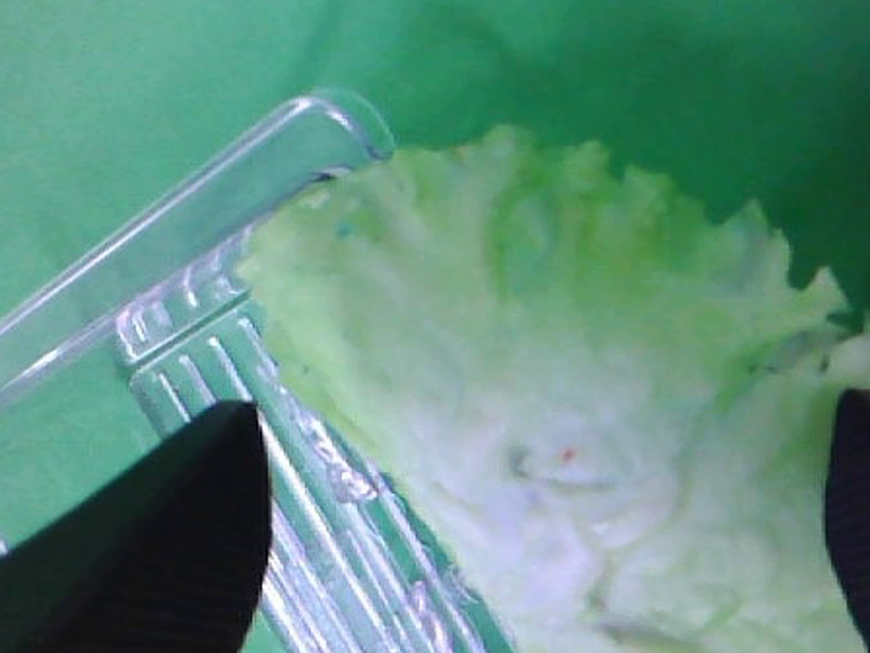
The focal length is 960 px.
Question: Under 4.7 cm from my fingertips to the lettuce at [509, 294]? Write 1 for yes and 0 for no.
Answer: 1

